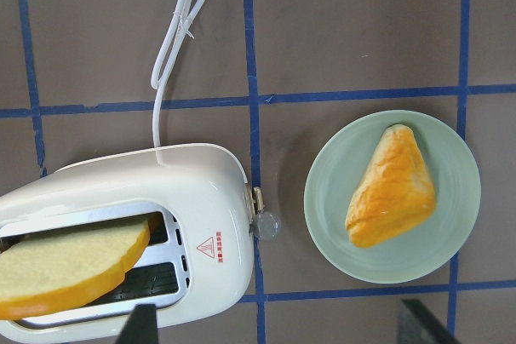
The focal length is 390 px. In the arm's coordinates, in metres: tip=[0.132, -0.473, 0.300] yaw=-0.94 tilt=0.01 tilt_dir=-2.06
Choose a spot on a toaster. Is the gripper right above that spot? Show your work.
Toaster: at (189, 188)
Going straight down, the gripper lands at: (259, 215)
Error right in the image ≈ -0.053 m
Error up in the image ≈ 0.029 m
Image right, in the arm's axes = (cos(yaw), sin(yaw)) = (cos(-0.94), sin(-0.94)) = (0.590, -0.808)
Image up, in the arm's axes = (-sin(yaw), cos(yaw)) = (0.808, 0.590)
Move = error right * image right + error up * image up = -0.053 * (0.590, -0.808) + 0.029 * (0.808, 0.590) = (-0.008, 0.060) m
New position = tip + move = (0.132, -0.473) + (-0.008, 0.060) = (0.124, -0.413) m
Distance to move = sqrt((-0.008)^2 + 0.060^2) = 0.061 m
Lined up (within 0.02 m)? 0.061 >= 0.02, so no
